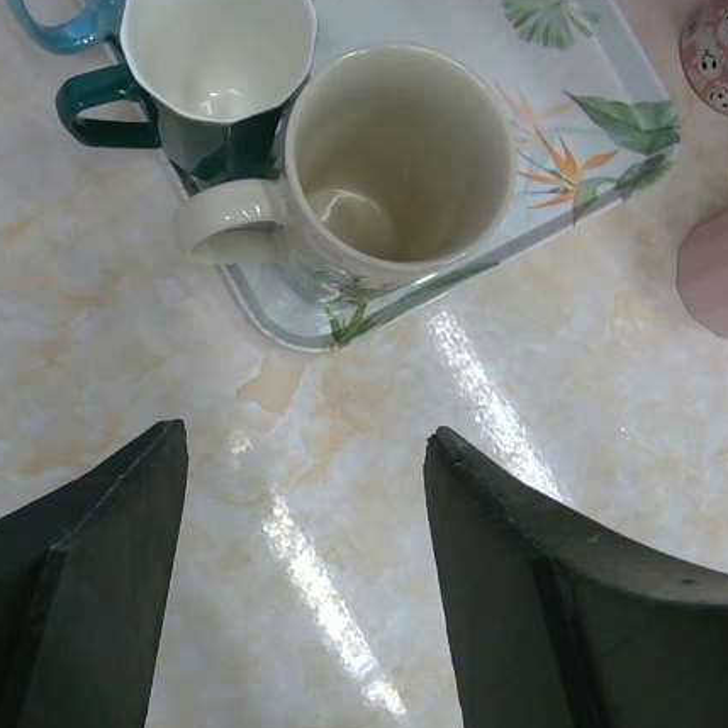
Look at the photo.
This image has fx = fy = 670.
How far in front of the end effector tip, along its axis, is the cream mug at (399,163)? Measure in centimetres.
20.6 centimetres
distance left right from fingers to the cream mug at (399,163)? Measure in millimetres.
right 48 millimetres
